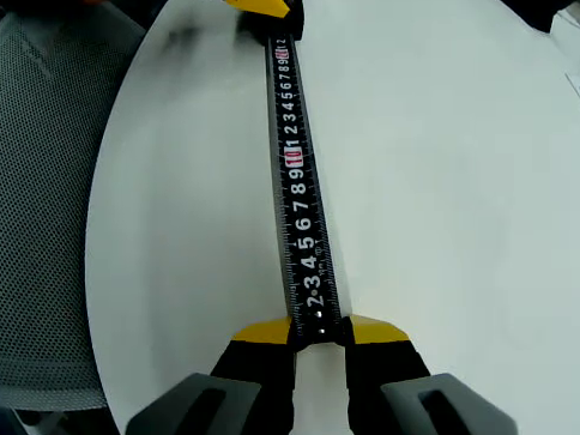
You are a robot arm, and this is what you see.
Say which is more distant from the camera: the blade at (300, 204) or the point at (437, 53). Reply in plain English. The point at (437, 53) is deeper.
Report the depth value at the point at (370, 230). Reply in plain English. Somewhere near 5 inches.
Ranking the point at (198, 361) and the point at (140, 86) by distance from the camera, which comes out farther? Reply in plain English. The point at (140, 86) is further.
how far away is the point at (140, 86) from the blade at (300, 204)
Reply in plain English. It comes to 8 inches.
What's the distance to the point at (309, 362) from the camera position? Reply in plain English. Around 5 inches.
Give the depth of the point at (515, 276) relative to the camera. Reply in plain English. 5 inches, roughly.
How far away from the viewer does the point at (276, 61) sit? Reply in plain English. Depth: 7 inches.
